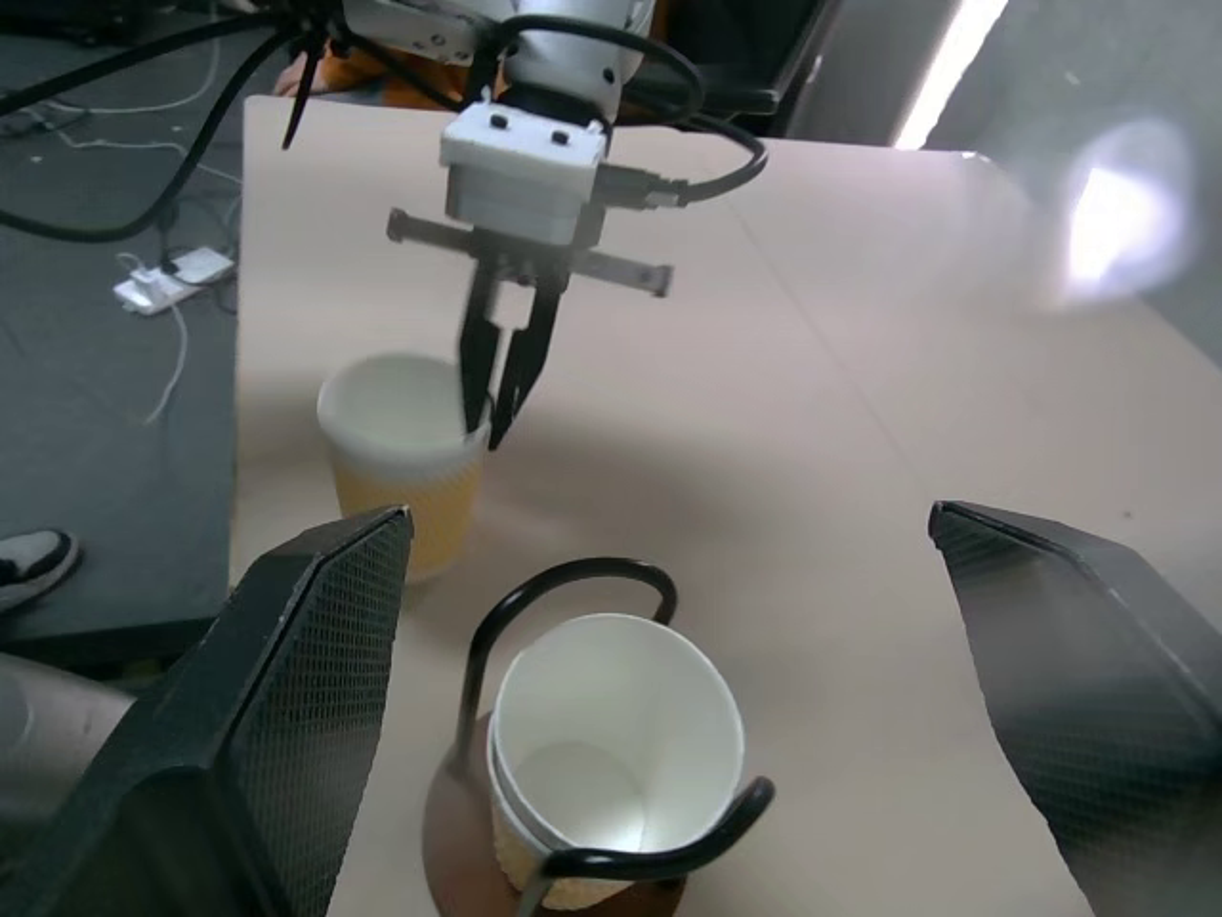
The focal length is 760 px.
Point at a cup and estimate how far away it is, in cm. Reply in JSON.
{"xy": [401, 447], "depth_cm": 28.1}
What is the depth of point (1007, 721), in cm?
8.4
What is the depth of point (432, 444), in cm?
31.1
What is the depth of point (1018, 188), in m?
0.825
